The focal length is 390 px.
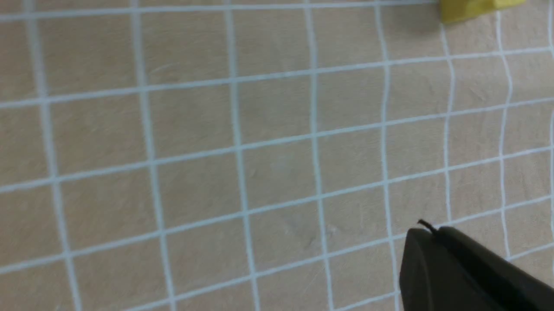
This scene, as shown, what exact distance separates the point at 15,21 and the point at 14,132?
2.13 inches

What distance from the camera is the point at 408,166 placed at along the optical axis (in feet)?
0.857

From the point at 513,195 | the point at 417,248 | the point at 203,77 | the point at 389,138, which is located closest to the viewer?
the point at 417,248

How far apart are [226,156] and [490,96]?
0.190m

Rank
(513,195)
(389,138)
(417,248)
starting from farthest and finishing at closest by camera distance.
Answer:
(513,195)
(389,138)
(417,248)

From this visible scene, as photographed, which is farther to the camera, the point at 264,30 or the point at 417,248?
the point at 264,30

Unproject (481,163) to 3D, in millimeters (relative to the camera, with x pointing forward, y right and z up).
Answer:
(279, 144, -2)

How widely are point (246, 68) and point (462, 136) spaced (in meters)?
0.157

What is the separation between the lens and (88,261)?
0.210m

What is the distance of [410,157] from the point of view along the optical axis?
0.261m

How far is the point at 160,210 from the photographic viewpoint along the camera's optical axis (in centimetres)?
21.8

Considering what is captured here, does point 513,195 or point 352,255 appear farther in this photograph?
point 513,195

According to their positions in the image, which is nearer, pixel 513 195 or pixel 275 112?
pixel 275 112

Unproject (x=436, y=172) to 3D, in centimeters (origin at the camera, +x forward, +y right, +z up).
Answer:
(26.8, 10.8, -0.8)

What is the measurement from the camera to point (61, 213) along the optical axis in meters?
0.204

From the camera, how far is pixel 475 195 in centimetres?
27.9

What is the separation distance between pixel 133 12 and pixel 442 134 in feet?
0.676

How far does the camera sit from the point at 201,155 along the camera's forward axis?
0.222 m

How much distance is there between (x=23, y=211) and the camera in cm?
19.9

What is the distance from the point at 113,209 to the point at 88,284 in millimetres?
42

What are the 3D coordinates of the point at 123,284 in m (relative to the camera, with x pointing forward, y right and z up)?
(0.217, -0.086, -0.068)

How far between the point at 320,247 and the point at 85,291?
5.37 inches

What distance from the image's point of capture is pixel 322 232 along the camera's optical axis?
0.814ft
